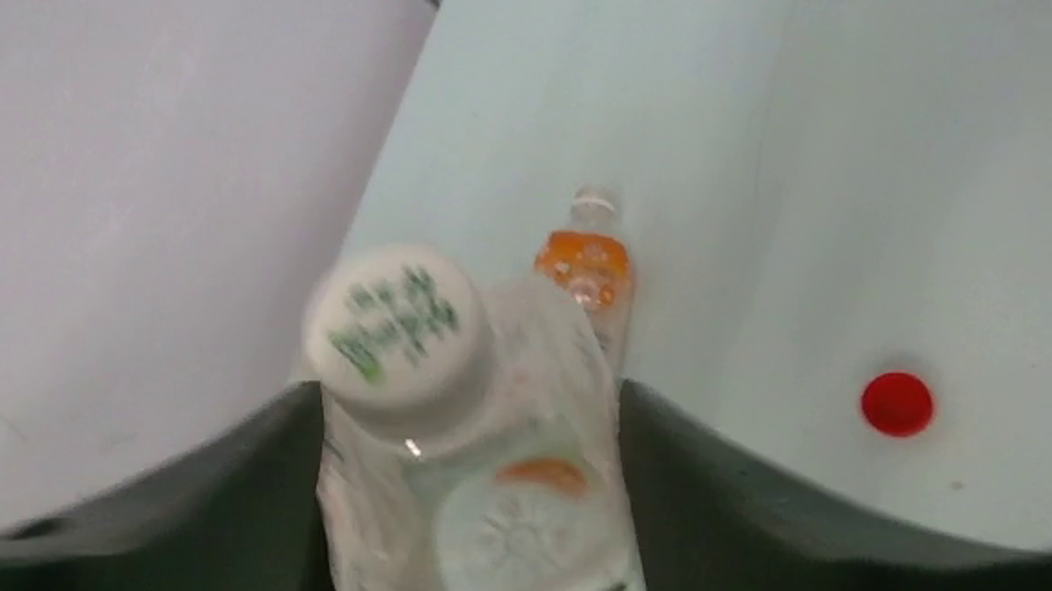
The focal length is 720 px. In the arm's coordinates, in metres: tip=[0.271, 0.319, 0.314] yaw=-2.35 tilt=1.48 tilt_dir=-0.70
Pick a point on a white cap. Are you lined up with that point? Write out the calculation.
White cap: at (396, 328)
Going straight down, the gripper lands at: (468, 400)
Gap right in the picture ≈ 0.013 m (as if seen from straight overhead; perspective puts the point's pixel left of the landing spot)
Gap up in the picture ≈ -0.003 m
Picture right, in the arm's axes = (cos(yaw), sin(yaw)) = (cos(-2.35), sin(-2.35)) = (-0.703, -0.711)
Picture up, in the arm's axes = (-sin(yaw), cos(yaw)) = (0.711, -0.703)
Move = gap right × picture right + gap up × picture up = 0.013 × (-0.703, -0.711) + (-0.003) × (0.711, -0.703) = (-0.011, -0.007) m
Target = tip + move = (0.271, 0.319) + (-0.011, -0.007) = (0.260, 0.312) m
Length of the move = √((-0.011)² + (-0.007)²) = 0.013 m
Lined up (within 0.02 m)? 0.013 < 0.02, so yes
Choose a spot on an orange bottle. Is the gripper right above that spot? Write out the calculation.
Orange bottle: at (582, 255)
Going straight down, the gripper lands at: (468, 400)
Gap right in the picture ≈ -0.108 m (as if seen from straight overhead; perspective puts the point's pixel right of the landing spot)
Gap up in the picture ≈ 0.221 m
Picture right, in the arm's axes = (cos(yaw), sin(yaw)) = (cos(-2.35), sin(-2.35)) = (-0.703, -0.711)
Picture up, in the arm's axes = (-sin(yaw), cos(yaw)) = (0.711, -0.703)
Move = gap right × picture right + gap up × picture up = -0.108 × (-0.703, -0.711) + 0.221 × (0.711, -0.703) = (0.233, -0.079) m
Target = tip + move = (0.271, 0.319) + (0.233, -0.079) = (0.504, 0.240) m
Length of the move = √(0.233² + (-0.079)²) = 0.246 m
Lined up (within 0.02 m)? 0.246 ≥ 0.02, so no
